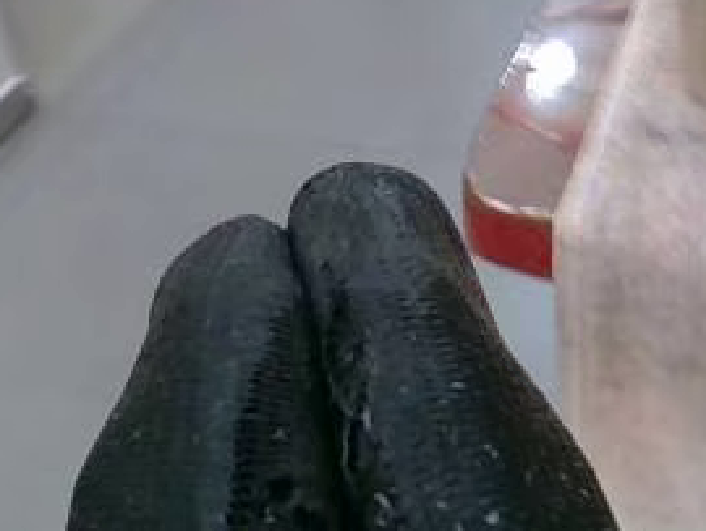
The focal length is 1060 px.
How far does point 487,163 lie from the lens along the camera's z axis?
28.8 centimetres

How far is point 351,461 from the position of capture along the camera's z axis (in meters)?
0.068

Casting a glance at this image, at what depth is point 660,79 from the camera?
29.0 cm

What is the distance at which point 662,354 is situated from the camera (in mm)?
241
